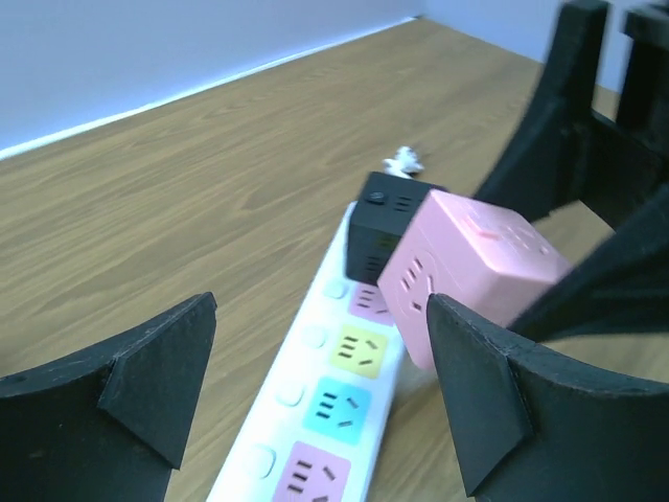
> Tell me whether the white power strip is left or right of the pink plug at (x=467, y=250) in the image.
Left.
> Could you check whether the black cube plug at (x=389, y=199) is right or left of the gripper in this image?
Right.
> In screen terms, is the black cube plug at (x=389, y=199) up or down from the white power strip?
Up.
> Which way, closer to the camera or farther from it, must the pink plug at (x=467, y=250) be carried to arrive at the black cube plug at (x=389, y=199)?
Farther.
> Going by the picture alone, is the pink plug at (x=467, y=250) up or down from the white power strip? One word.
Up.
